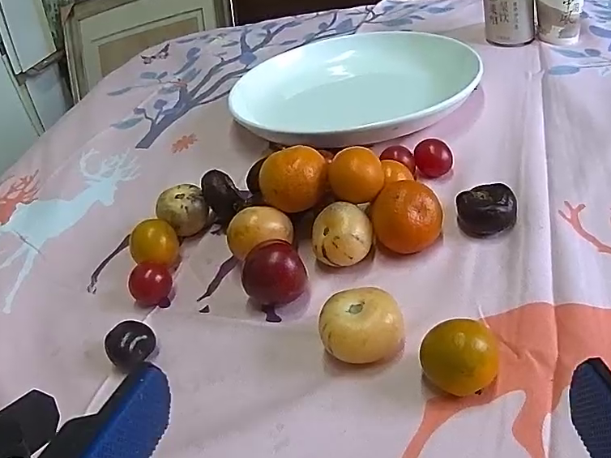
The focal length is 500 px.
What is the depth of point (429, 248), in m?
0.33
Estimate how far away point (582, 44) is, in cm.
55.7
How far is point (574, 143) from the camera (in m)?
0.39
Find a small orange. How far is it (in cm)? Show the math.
Pixel: (458, 355)
Endpoints: (420, 366), (498, 350)
Size in the image = sqrt((498 - 420)^2 + (366 - 350)^2) = 80 px
Physical size: about 3.8 cm
Distance = focal length * physical size / size in the image = 500 * 3.8 / 80 = 23.8 cm
